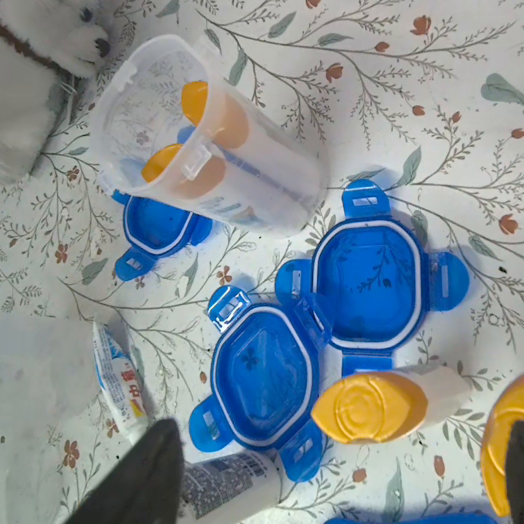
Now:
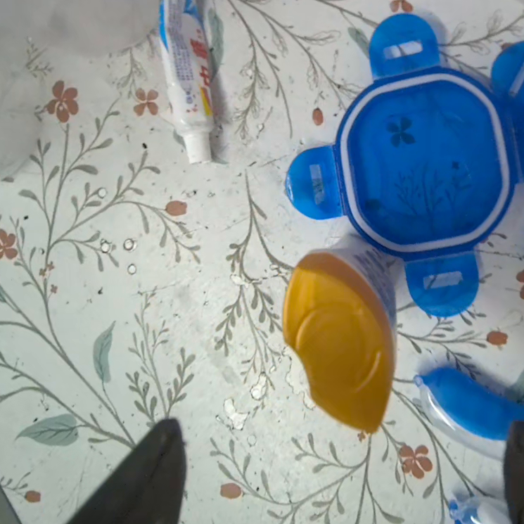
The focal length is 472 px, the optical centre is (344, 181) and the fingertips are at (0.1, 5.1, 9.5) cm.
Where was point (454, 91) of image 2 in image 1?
[263, 315]
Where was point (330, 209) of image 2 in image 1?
[225, 439]
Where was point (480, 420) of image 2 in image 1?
out of view
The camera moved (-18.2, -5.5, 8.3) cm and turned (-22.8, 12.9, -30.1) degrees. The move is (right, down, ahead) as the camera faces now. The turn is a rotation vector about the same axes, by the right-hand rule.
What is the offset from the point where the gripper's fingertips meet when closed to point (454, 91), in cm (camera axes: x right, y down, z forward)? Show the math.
Same point in image 1: (263, 315)
Lens distortion: small
Without the rotation = (263, 315) rotated by (22.8, -12.9, 30.1) degrees = (141, 42)
Shift in x = 141 - 454 = -313 px
Pixels from centre = 141 - 344 = -203 px
Depth = (focal length * move right - pixels from centre * move ahead) / shift = (472 * (-18.2) - (-203) * 8.3) / (-313) = (-8590.4 - (-1684.9)) / (-313) = -6905.5 / (-313) = 22.1 cm
Right of the camera: about 5.2 cm
Down from the camera: about -3.9 cm
Offset = (right, down, depth) - fingertips = (5.2, -3.9, 22.1) - (0.1, 5.1, 9.5) = (5.1, -9.0, 12.6) cm
Between the fingers? no
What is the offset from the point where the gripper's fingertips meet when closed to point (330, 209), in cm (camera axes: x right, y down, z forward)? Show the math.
Same point in image 1: (225, 439)
Lens distortion: small
Without the rotation = (225, 439) rotated by (22.8, -12.9, 30.1) degrees = (55, 133)
Shift in x = 55 - 330 = -275 px
Pixels from centre = 55 - 344 = -289 px
Depth = (focal length * move right - pixels from centre * move ahead) / shift = (472 * (-18.2) - (-289) * 8.3) / (-275) = (-8590.4 - (-2398.7)) / (-275) = -6191.7 / (-275) = 22.5 cm
Right of the camera: about -0.6 cm
Down from the camera: about 1.2 cm
Offset = (right, down, depth) - fingertips = (-0.6, 1.2, 22.5) - (0.1, 5.1, 9.5) = (-0.7, -3.9, 13.0) cm
Between the fingers? no
